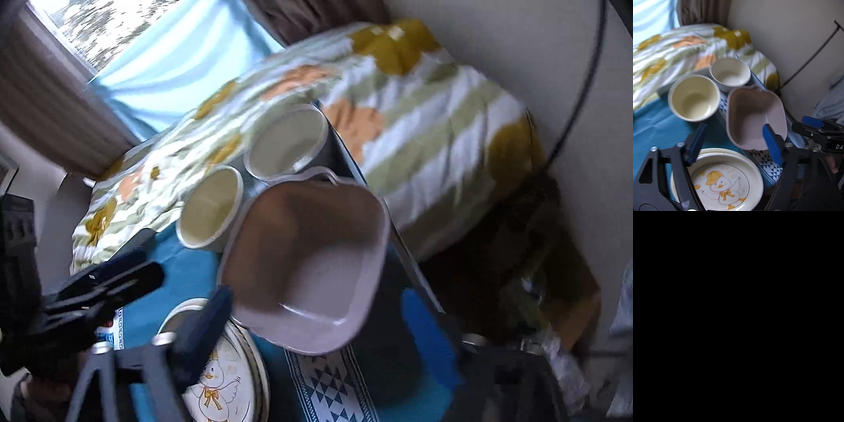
[INFO] farther from camera (the spot at x=788, y=53 vs the pink squarish bowl near x=755, y=113): The spot at x=788, y=53.
[INFO] farther from camera (the spot at x=679, y=81 vs the white bowl near x=729, y=74): The white bowl near x=729, y=74.
[INFO] farther from camera (the cream bowl near x=694, y=99 vs the wall near x=792, y=36): The wall.
[INFO] farther from camera (the flowered quilt near x=659, y=47 vs the spot at x=737, y=103): The flowered quilt near x=659, y=47.
